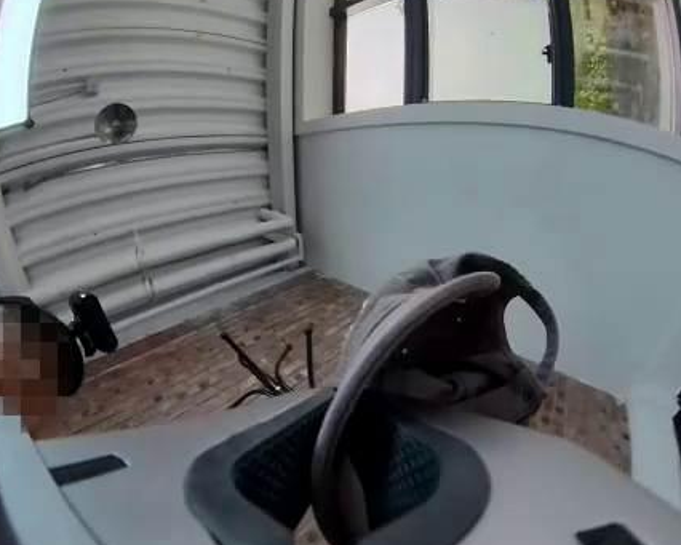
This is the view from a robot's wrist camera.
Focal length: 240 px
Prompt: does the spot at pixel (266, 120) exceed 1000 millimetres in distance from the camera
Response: Yes

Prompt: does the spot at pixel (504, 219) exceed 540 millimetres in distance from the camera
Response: Yes

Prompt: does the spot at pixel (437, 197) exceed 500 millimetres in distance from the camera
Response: Yes

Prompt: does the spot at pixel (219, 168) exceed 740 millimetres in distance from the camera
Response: Yes

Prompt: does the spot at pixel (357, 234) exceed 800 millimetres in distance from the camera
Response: Yes

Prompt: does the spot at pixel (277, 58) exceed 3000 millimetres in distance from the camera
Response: No

